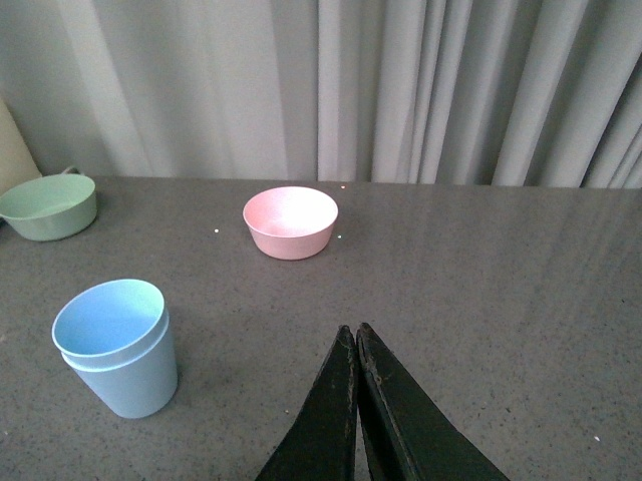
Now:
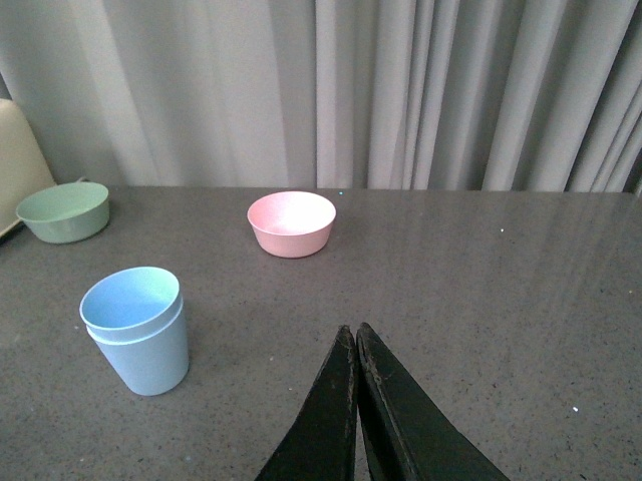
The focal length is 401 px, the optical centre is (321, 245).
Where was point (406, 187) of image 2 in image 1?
[413, 181]
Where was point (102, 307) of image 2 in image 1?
[78, 328]
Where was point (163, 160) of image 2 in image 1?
[154, 150]
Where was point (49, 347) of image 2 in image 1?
[27, 360]
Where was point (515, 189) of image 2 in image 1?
[528, 184]
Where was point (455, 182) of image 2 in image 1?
[465, 176]
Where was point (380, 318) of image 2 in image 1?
[385, 329]
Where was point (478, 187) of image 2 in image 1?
[489, 182]
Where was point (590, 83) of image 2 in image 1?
[615, 72]
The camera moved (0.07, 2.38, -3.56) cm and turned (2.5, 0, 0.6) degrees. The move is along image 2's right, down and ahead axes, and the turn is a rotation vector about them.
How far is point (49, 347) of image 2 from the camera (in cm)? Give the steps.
Match in image 1: (27, 360)
Lens distortion: small
Without the rotation = (27, 360) rotated by (-2.5, 0, -0.6) degrees = (24, 382)
Parallax in y = 382 − 347 = 35 px
Pixels from centre = 382 − 245 = 137 px
Depth = (focal length × move down − pixels from centre × move ahead) ÷ parallax = (401 × 2.38 − 137 × (-3.56)) ÷ 35 = (954.38 − (-487.72)) ÷ 35 = 1442.1 ÷ 35 = 41.2 cm
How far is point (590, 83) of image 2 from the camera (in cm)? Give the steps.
Match in image 1: (615, 72)
Lens distortion: small
Without the rotation = (615, 72) rotated by (-2.5, 0, -0.6) degrees = (608, 89)
Parallax in x = 608 − 590 = 18 px
Pixels from centre = 608 − 321 = 287 px
Depth = (focal length × move right − pixels from centre × move ahead) ÷ parallax = (401 × 0.07 − 287 × (-3.56)) ÷ 18 = (28.07 − (-1021.72)) ÷ 18 = 1049.79 ÷ 18 = 58.3 cm
